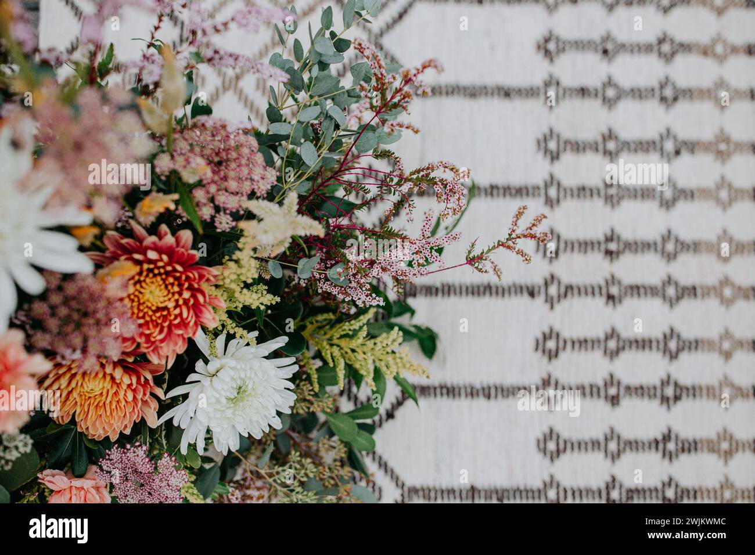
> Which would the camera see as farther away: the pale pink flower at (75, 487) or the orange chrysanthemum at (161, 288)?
the pale pink flower
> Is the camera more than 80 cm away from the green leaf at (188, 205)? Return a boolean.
false
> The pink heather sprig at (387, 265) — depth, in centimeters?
~41.7 cm
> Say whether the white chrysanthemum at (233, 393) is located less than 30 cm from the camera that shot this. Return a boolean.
false
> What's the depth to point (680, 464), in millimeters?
~666 mm
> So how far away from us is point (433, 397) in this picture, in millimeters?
~657 mm
